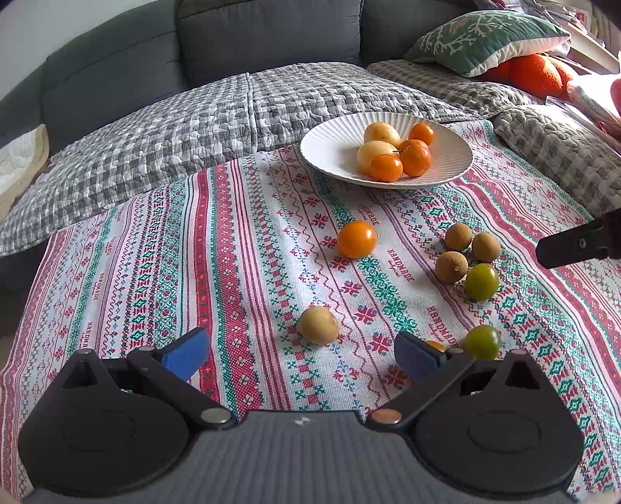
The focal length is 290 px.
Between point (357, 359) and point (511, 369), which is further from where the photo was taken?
point (357, 359)

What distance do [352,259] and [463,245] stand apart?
0.336 feet

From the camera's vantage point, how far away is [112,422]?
0.049 meters

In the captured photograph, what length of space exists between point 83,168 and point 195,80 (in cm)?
52.8

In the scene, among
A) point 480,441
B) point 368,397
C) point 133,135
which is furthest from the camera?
point 133,135

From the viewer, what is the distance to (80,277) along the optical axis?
0.945 ft

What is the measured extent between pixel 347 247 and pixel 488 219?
0.526 feet

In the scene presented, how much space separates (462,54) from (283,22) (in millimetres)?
520

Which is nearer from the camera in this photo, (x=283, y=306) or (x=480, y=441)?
(x=480, y=441)

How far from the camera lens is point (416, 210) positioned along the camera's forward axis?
270 mm

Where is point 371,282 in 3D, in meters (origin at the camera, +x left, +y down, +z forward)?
(-0.056, 0.013, 0.230)

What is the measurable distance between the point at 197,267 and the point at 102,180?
0.290 meters

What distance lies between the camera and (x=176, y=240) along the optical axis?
0.294 m

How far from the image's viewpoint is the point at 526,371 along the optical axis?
0.223 feet

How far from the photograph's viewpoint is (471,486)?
34 mm

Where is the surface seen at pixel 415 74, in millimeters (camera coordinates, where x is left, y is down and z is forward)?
(-286, -483, 573)

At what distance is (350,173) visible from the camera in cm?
30.0

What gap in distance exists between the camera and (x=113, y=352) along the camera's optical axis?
208 mm

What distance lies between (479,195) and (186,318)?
32.1 centimetres

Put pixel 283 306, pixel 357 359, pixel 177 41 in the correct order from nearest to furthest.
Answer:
pixel 357 359, pixel 283 306, pixel 177 41

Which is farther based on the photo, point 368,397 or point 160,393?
point 368,397

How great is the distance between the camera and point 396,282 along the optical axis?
0.739 ft

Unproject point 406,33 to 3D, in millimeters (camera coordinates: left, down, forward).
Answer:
(-333, -738, 652)
